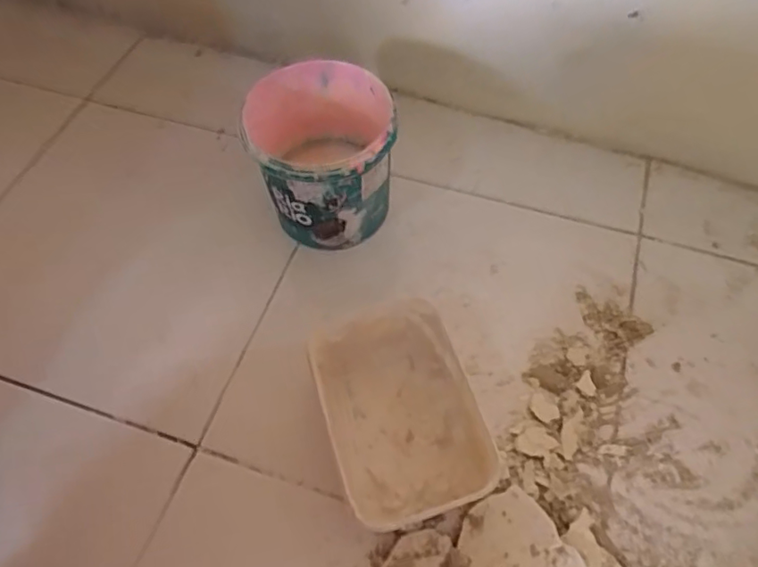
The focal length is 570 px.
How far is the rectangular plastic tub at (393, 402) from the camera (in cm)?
57.6
